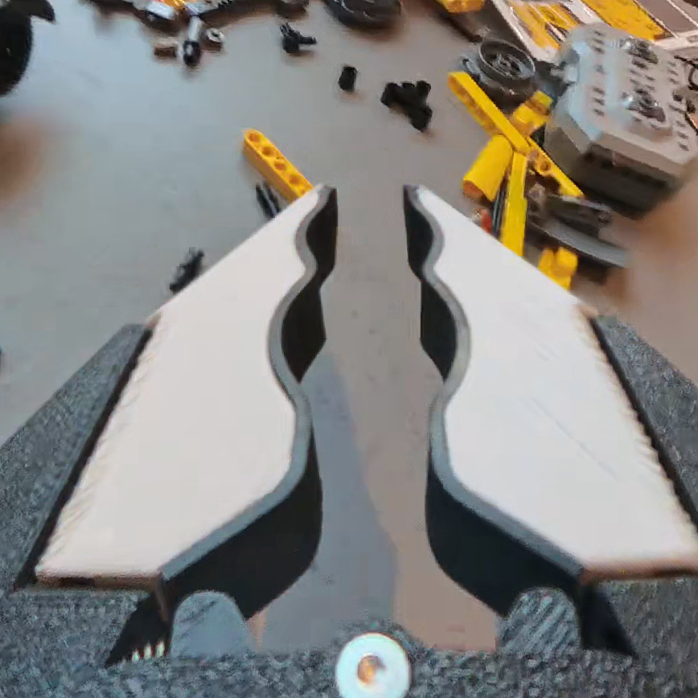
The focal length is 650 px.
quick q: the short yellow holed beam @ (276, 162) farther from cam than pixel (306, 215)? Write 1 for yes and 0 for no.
1
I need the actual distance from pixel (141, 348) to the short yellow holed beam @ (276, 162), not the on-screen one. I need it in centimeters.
The segment joining pixel (141, 348) and the short yellow holed beam @ (276, 162) has a length of 15.5 cm.
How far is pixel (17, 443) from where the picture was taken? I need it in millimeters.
Relative to the camera, pixel (17, 443) sits at a depth of 80 mm.
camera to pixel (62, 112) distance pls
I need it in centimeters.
The camera sees pixel (62, 112) at a depth of 22.4 cm.
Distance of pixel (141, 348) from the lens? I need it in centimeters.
Pixel (141, 348) is at a depth of 9.2 cm.
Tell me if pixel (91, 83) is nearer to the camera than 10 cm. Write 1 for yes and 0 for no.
0
